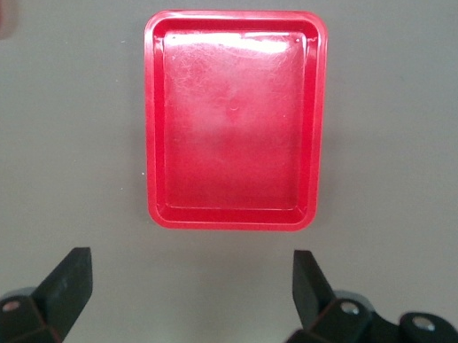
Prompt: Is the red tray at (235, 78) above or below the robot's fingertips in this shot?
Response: Above

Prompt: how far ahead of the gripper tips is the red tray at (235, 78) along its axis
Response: 15.0 in

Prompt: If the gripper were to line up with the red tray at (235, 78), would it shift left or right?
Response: Right

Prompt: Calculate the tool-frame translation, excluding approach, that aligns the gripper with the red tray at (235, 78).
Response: Right 1.6 in, up 3.9 in

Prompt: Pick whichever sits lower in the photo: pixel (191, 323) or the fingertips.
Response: Pixel (191, 323)

